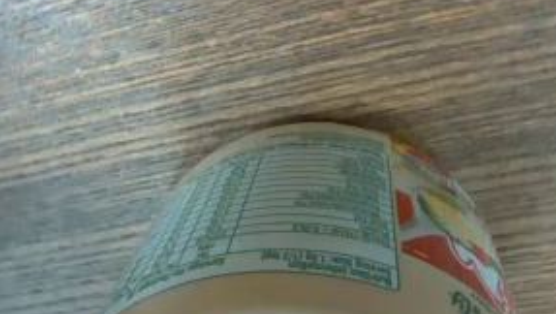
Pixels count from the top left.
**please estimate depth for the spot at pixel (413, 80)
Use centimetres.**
11.0 cm.

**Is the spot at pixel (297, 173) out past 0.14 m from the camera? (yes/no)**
No.

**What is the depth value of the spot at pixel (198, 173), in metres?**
0.112 m.

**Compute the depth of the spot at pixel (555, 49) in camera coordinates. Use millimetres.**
104 mm.

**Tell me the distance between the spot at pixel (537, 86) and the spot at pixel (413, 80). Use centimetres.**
2.1 cm.

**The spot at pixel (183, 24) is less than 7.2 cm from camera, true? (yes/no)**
No.

